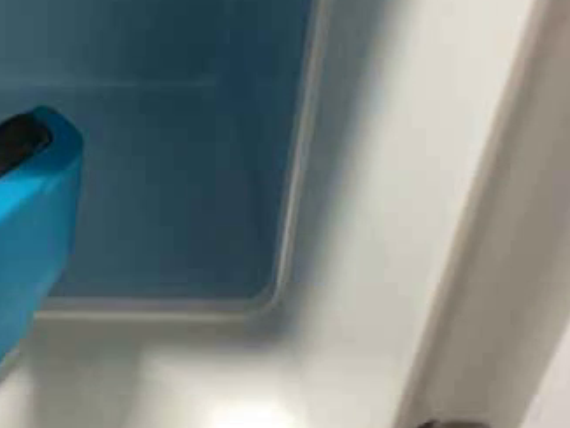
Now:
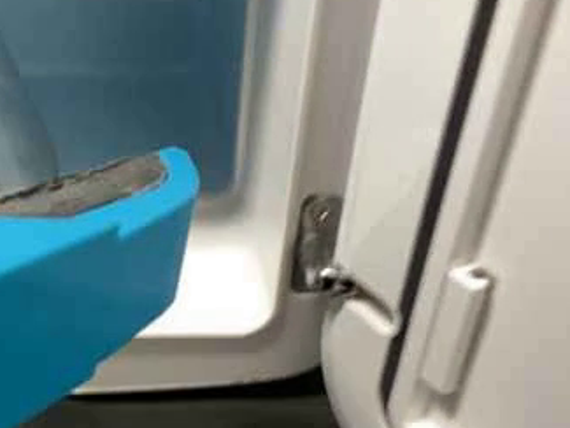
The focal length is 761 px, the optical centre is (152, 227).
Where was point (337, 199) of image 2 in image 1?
[483, 425]
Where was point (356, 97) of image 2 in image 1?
[556, 268]
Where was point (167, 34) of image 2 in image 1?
[178, 26]
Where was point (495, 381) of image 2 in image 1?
out of view
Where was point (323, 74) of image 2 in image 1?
[488, 219]
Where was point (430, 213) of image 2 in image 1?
out of view
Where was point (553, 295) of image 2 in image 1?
out of view
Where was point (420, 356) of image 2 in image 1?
out of view
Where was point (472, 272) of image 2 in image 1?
out of view
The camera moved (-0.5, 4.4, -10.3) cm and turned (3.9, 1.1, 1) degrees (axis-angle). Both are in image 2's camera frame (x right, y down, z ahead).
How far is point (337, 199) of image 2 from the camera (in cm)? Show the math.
In image 1: (483, 425)
Lens distortion: small
Corrected for the turn = (483, 425) rotated by (-3.9, -1.1, -1) degrees = (476, 474)
Shift in y = 474 - 199 = 275 px
Pixels from centre = 474 - 227 = 247 px
Depth = (focal length · move down - pixels from centre · move ahead) / shift = (761 · 4.4 - 247 · (-10.3)) / 275 = (3348.4 - (-2544.1)) / 275 = 5892.5 / 275 = 21.4 cm
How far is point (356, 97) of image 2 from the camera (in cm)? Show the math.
In image 1: (556, 268)
Lens distortion: small
Corrected for the turn = (556, 268) rotated by (-3.9, -1.1, -1) degrees = (541, 313)
Shift in y = 313 - 97 = 216 px
Pixels from centre = 313 - 227 = 86 px
Depth = (focal length · move down - pixels from centre · move ahead) / shift = (761 · 4.4 - 86 · (-10.3)) / 216 = (3348.4 - (-885.8)) / 216 = 4234.2 / 216 = 19.6 cm
